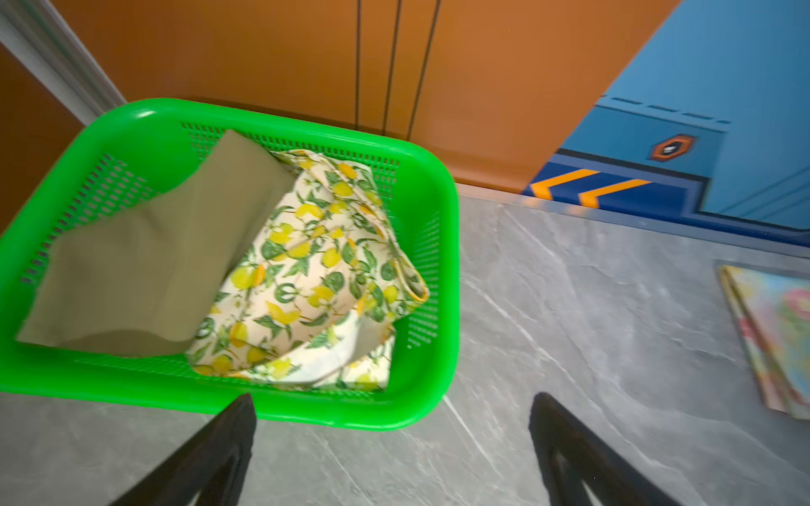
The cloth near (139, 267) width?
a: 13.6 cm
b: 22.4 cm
a: 13.6 cm
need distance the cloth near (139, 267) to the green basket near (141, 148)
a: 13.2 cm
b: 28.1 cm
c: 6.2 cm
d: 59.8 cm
a: 13.2 cm
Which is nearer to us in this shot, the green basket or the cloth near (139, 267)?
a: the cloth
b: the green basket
a: the cloth
